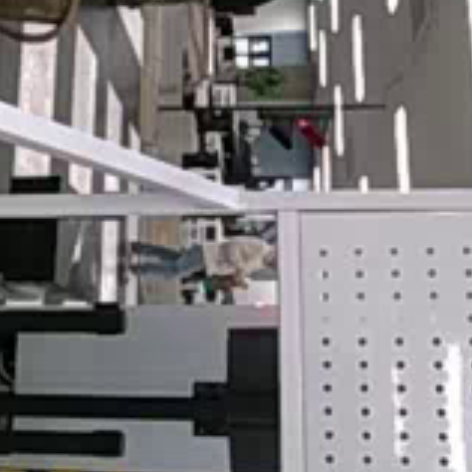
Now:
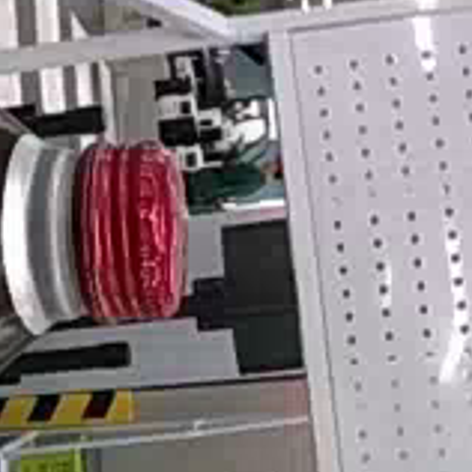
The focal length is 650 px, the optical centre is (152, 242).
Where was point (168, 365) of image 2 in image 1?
[162, 462]
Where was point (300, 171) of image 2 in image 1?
[295, 352]
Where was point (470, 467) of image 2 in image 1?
out of view
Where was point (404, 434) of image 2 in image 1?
out of view
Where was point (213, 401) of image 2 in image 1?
out of view
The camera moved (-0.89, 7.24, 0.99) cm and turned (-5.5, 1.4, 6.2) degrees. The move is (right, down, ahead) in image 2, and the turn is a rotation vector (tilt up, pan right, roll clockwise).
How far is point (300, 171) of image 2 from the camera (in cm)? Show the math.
Same point in image 1: (295, 352)
Lens distortion: small
With the camera's turn undone = (295, 352) rotated by (5.5, -1.4, -6.2) degrees = (285, 273)
Disparity in y = 273 - 171 = 102 px
Pixels from centre = 273 - 242 = 31 px
Depth = (focal length · move down - pixels from centre · move ahead) / disparity = (650 · 7.24 - 31 · 0.99) / 102 = (4706 - 30.69) / 102 = 4675.31 / 102 = 45.8 cm
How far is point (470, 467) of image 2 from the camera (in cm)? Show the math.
Same point in image 1: out of view, so can't triangulate
Depth by eye ≈ 42.8 cm
